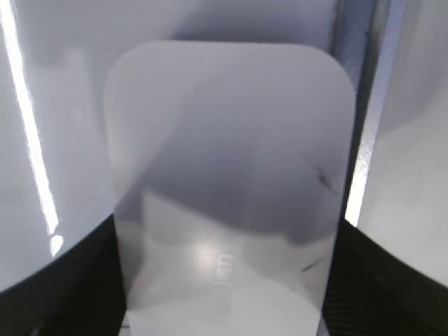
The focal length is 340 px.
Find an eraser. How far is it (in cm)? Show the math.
Location: (231, 162)
Edge pixels: (115, 188), (343, 188)
Size in the image = 343 - 115 = 228 px
True size ~ 6.1 cm
Distance from the camera = focal length * true size / size in the image = 340 * 6.1 / 228 = 9.1 cm
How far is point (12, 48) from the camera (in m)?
0.110
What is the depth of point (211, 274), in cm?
9.9
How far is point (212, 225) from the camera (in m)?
0.094
